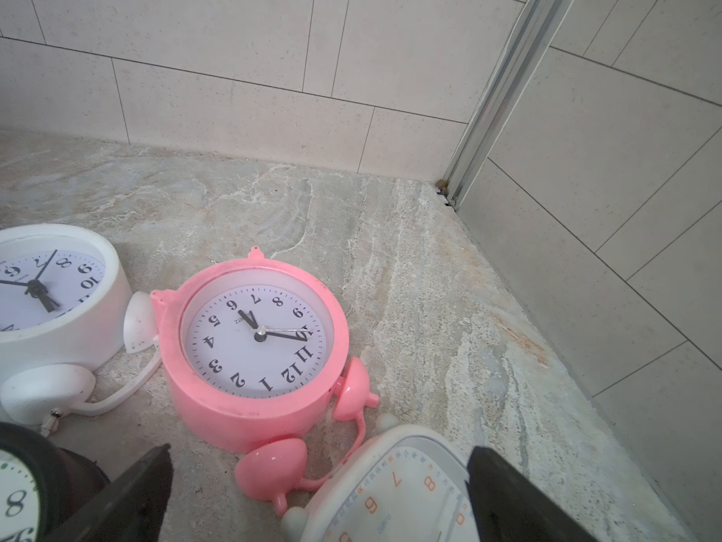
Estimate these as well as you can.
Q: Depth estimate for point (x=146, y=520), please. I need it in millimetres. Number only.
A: 72
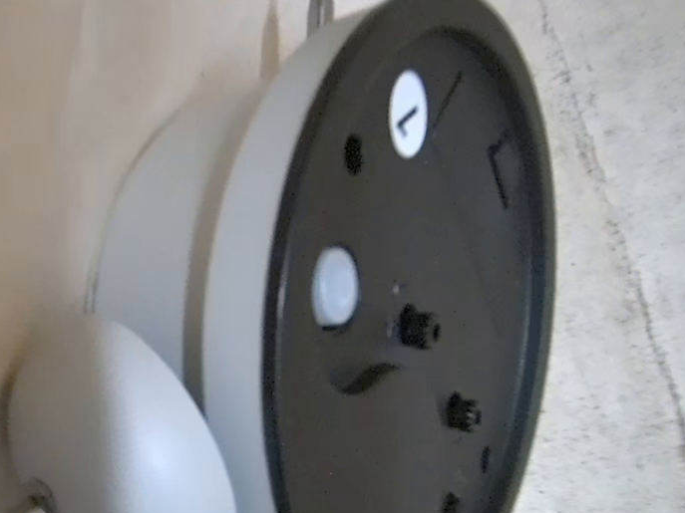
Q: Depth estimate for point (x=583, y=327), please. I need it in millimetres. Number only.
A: 395
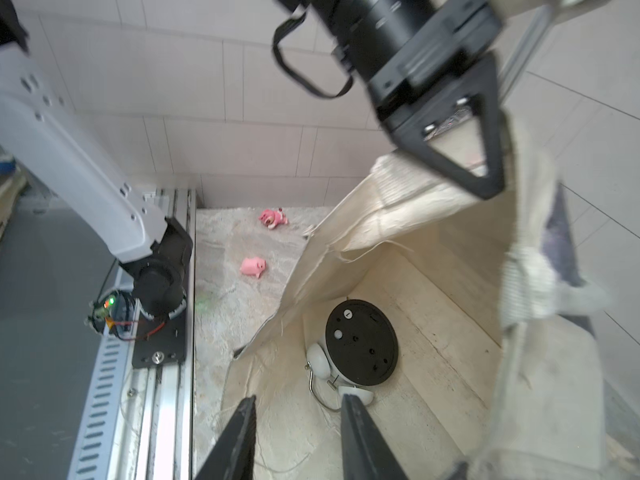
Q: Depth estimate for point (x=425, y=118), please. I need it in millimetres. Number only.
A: 176
